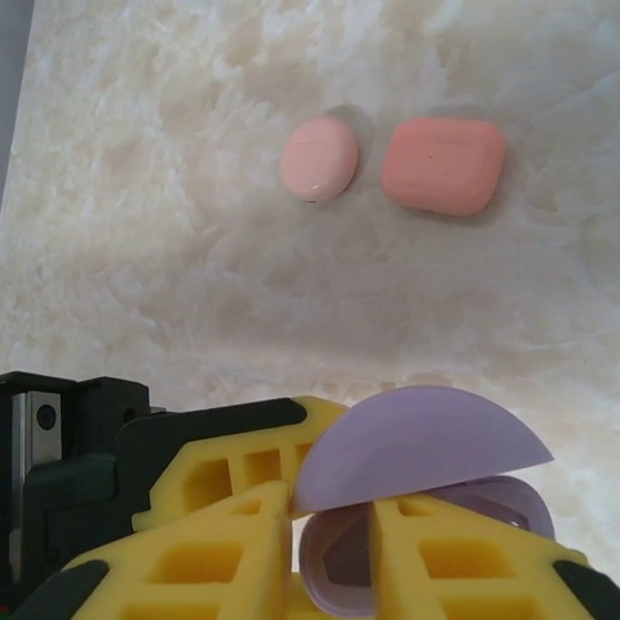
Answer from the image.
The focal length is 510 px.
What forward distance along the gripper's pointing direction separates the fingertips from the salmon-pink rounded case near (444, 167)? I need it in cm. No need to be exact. 18 centimeters along the approach axis.
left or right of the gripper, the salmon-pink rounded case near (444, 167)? Right, judging by the image.
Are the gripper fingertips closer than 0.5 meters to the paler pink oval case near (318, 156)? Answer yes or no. yes
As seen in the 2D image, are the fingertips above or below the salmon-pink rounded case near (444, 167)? In the 2D image, the fingertips are below the salmon-pink rounded case near (444, 167).
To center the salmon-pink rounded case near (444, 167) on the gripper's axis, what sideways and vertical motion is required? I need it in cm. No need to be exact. The gripper should go 5 centimeters to the right and 3 centimeters up.
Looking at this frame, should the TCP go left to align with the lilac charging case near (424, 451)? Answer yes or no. no
